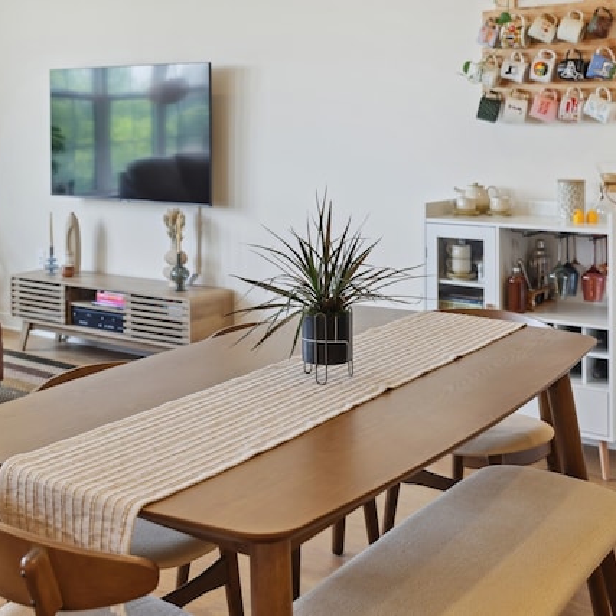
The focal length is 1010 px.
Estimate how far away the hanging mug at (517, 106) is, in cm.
397.5
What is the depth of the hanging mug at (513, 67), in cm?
395.1
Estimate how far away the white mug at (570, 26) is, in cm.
377.9
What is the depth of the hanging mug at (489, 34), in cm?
397.5
